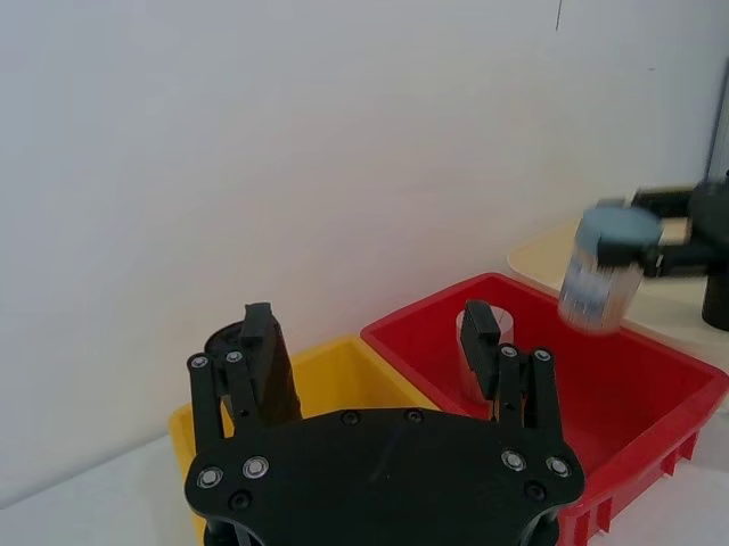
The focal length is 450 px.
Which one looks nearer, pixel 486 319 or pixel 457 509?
pixel 457 509

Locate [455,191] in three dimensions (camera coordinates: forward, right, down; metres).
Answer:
(0.523, 0.103, -0.087)

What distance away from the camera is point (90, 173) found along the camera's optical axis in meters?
0.339

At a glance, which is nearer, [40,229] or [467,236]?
[40,229]

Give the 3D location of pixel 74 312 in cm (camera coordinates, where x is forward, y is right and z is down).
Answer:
(36.2, -23.8, 3.8)

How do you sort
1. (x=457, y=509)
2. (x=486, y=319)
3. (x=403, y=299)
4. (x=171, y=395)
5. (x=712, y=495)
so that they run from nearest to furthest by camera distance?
(x=457, y=509) → (x=486, y=319) → (x=712, y=495) → (x=171, y=395) → (x=403, y=299)

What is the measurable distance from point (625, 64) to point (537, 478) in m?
0.674

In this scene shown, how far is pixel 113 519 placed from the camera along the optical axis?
1.151 feet

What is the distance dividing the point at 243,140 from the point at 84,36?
129 mm

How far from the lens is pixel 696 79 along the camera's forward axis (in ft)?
2.278

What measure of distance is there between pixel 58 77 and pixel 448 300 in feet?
1.239

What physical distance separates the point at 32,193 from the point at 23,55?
0.094m

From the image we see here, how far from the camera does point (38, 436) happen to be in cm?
37.7

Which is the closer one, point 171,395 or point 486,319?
point 486,319

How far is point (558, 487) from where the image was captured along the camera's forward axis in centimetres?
9.9

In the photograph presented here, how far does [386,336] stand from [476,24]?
33.7 centimetres

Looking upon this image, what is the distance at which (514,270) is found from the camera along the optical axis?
480 millimetres

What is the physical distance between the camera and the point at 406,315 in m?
0.442

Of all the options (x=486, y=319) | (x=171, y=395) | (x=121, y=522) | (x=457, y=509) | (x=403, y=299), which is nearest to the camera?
(x=457, y=509)

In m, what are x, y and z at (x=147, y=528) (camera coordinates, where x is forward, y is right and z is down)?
(0.340, -0.168, 0.201)

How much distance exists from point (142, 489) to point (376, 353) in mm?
227

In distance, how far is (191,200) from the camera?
0.381 m

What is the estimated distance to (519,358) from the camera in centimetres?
14.9
